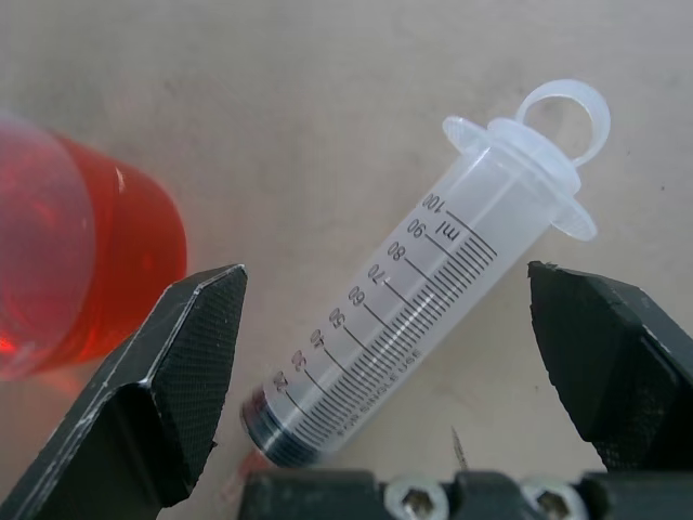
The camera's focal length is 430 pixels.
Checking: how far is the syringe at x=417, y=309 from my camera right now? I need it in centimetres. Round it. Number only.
12
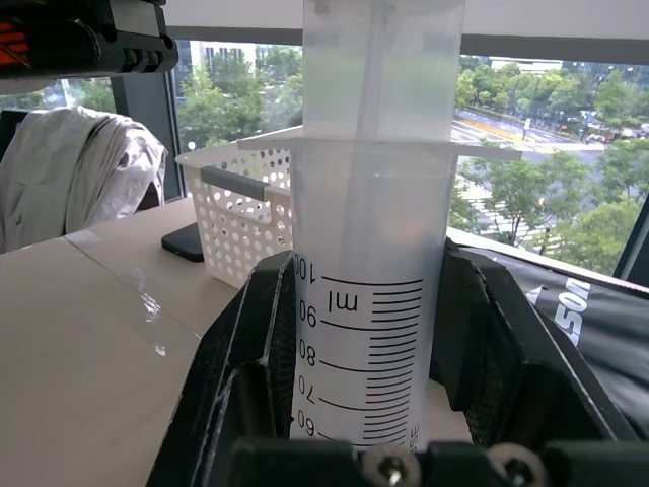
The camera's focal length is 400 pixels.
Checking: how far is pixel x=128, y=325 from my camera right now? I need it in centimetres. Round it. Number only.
35
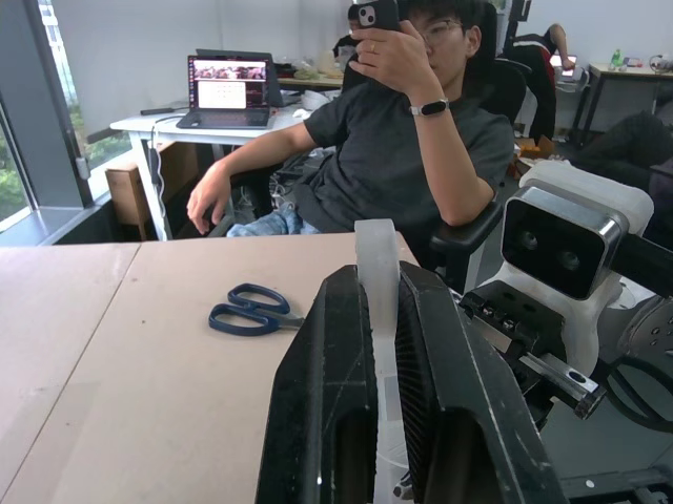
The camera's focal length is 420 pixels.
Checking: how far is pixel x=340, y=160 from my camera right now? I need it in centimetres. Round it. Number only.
95
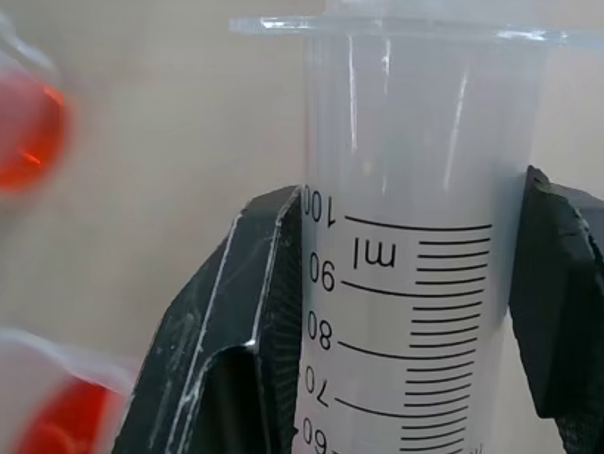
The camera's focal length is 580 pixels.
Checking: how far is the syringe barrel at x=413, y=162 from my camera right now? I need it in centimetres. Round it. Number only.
8
